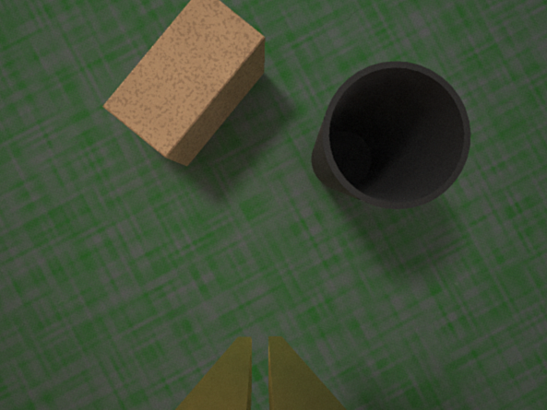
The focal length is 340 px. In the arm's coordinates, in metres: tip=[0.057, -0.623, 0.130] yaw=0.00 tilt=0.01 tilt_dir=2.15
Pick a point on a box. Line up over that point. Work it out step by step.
Box: at (191, 78)
Going straight down, the gripper lands at: (260, 265)
Error right in the image ≈ -0.040 m
Error up in the image ≈ 0.122 m
Image right, in the arm's axes = (cos(yaw), sin(yaw)) = (cos(0.00), sin(0.00)) = (1.000, 0.000)
Image up, in the arm's axes = (-sin(yaw), cos(yaw)) = (0.000, 1.000)
Move = error right × image right + error up × image up = -0.040 × (1.000, 0.000) + 0.122 × (0.000, 1.000) = (-0.040, 0.122) m
Target = tip + move = (0.057, -0.623) + (-0.040, 0.122) = (0.017, -0.501) m
Length of the move = √((-0.040)² + 0.122²) = 0.128 m
Lined up to begin with (within 0.02 m)? 0.128 ≥ 0.02, so no
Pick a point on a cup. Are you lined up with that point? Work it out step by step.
Cup: at (393, 136)
Going straight down, the gripper lands at: (260, 265)
Error right in the image ≈ 0.085 m
Error up in the image ≈ 0.090 m
Image right, in the arm's axes = (cos(yaw), sin(yaw)) = (cos(0.00), sin(0.00)) = (1.000, 0.000)
Image up, in the arm's axes = (-sin(yaw), cos(yaw)) = (0.000, 1.000)
Move = error right × image right + error up × image up = 0.085 × (1.000, 0.000) + 0.090 × (0.000, 1.000) = (0.085, 0.090) m
Target = tip + move = (0.057, -0.623) + (0.085, 0.090) = (0.142, -0.533) m
Length of the move = √(0.085² + 0.090²) = 0.124 m
Lined up (within 0.02 m)? 0.124 ≥ 0.02, so no
